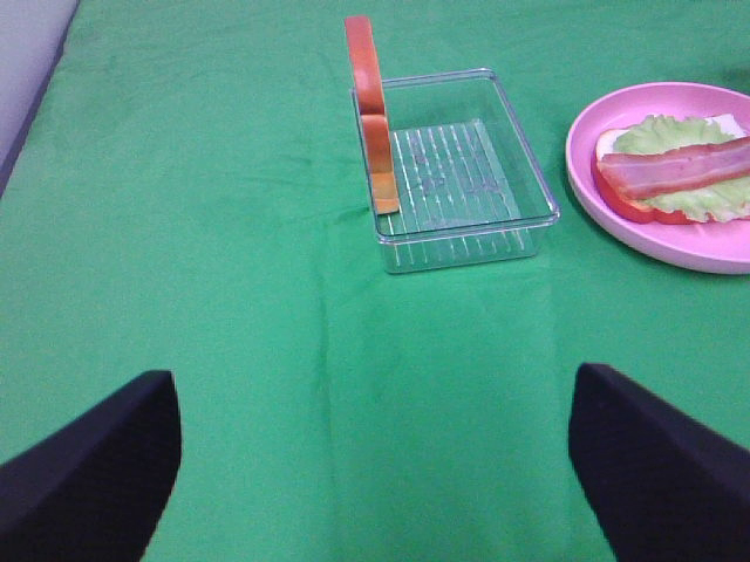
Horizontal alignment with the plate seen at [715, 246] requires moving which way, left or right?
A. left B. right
B
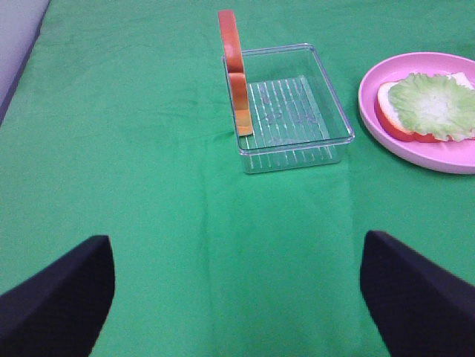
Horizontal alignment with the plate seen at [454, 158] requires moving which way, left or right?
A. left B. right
B
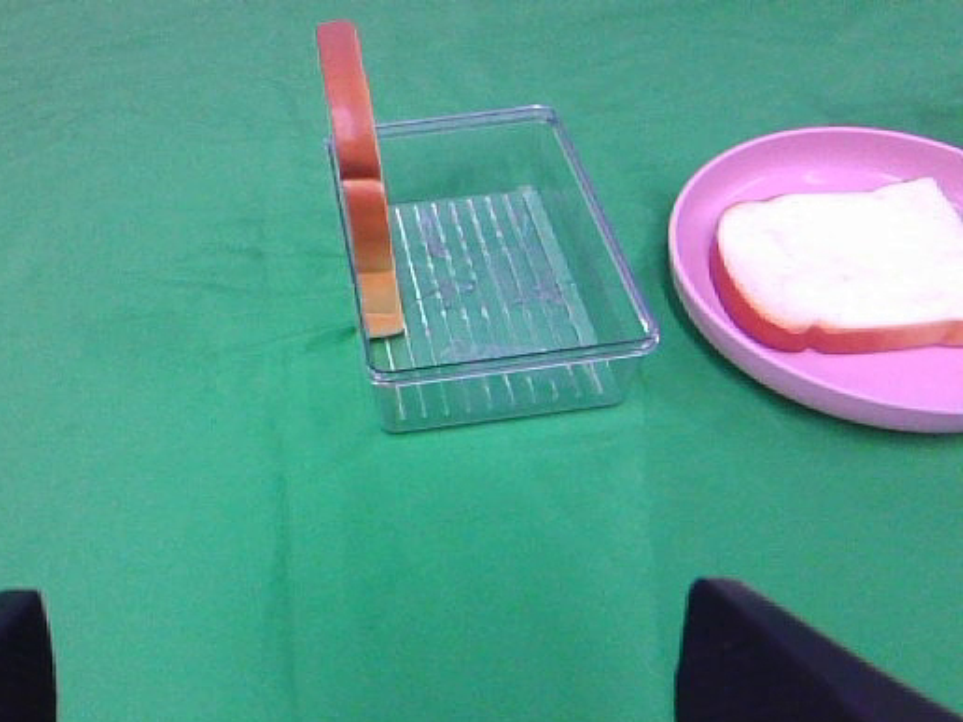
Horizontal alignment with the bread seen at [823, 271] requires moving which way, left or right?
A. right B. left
A
